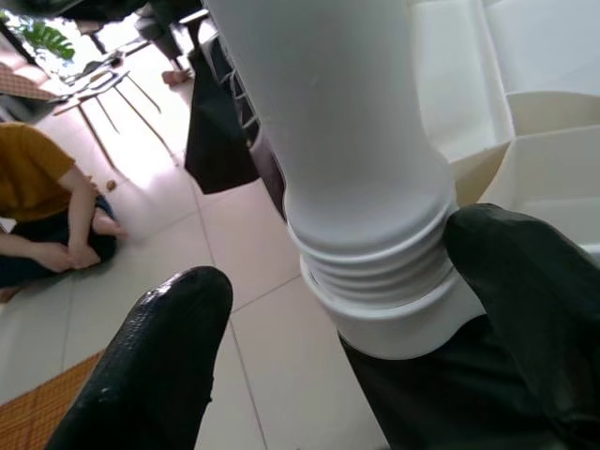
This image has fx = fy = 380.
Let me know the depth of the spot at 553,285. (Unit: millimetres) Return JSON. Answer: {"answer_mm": 63}
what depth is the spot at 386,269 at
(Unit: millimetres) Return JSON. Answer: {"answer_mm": 97}
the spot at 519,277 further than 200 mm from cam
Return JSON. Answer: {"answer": false}
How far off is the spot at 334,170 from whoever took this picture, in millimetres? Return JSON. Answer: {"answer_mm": 86}
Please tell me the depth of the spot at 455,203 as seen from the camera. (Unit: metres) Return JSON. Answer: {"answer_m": 0.100}
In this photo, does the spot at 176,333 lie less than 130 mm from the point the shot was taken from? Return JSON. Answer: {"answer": true}
